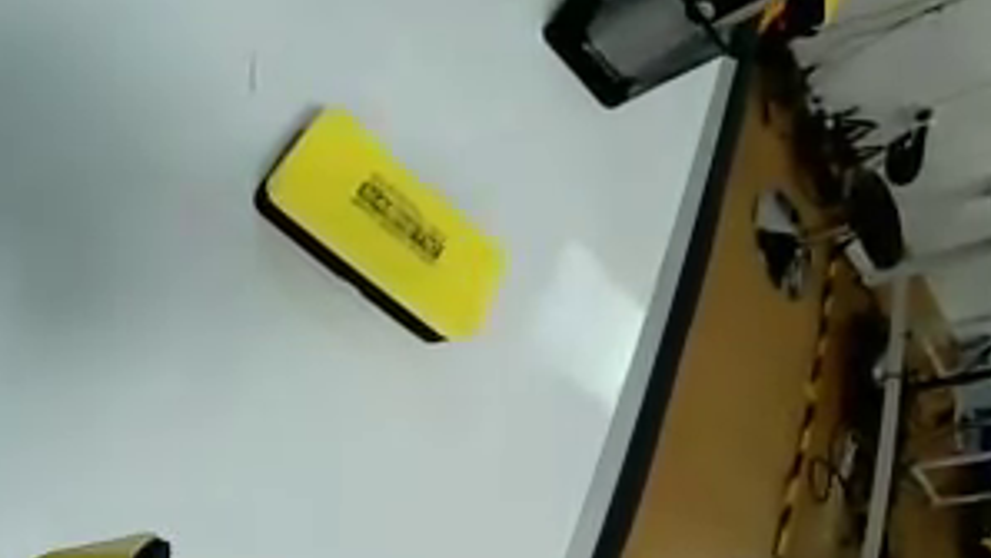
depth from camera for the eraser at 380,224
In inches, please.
Close to 11.4 inches.
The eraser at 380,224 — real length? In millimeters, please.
Around 116 millimeters, longest side.
